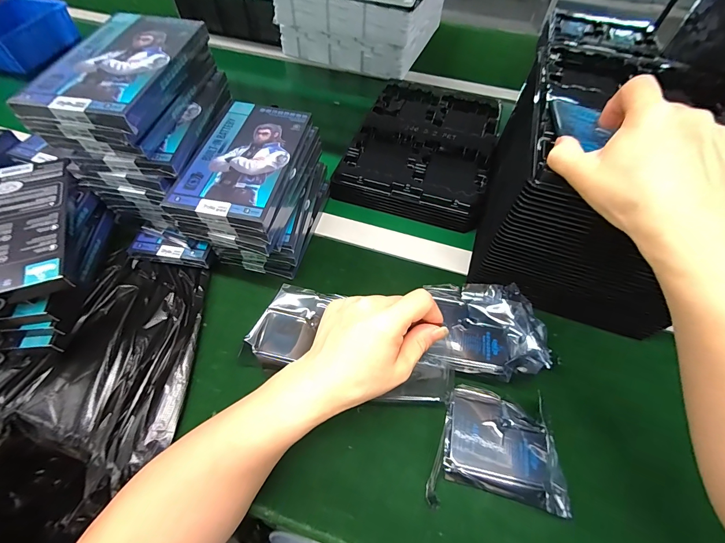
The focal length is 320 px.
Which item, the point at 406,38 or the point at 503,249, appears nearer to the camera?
the point at 503,249

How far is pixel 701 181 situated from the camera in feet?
0.64

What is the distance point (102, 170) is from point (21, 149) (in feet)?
0.75

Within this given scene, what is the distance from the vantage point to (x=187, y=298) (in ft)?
1.24

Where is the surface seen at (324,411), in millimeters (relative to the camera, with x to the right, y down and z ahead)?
(-28, 100, 232)

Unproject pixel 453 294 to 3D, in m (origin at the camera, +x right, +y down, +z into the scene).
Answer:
(0.106, 0.027, 0.377)

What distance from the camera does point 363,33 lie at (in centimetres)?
63.7

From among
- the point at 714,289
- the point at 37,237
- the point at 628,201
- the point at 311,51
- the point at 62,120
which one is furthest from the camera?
the point at 311,51

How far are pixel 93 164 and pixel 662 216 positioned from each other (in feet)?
1.49

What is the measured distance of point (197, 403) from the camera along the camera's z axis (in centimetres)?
32.4

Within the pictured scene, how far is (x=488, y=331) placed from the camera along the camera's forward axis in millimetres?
352

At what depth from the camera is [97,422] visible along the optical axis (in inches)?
11.98

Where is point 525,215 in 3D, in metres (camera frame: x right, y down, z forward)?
(0.152, -0.052, 0.301)

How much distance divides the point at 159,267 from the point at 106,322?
81mm

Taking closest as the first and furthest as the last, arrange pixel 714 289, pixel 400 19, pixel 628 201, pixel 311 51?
pixel 714 289
pixel 628 201
pixel 400 19
pixel 311 51

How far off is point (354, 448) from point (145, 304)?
0.28 metres

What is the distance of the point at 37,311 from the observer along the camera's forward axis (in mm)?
289

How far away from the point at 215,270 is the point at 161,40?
0.789 ft

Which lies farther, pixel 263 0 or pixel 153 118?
pixel 263 0

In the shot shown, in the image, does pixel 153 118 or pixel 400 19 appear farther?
pixel 400 19

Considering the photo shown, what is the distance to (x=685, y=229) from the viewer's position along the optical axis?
191 mm

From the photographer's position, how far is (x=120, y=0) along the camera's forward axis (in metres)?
0.91

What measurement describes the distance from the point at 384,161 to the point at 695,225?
0.43 m
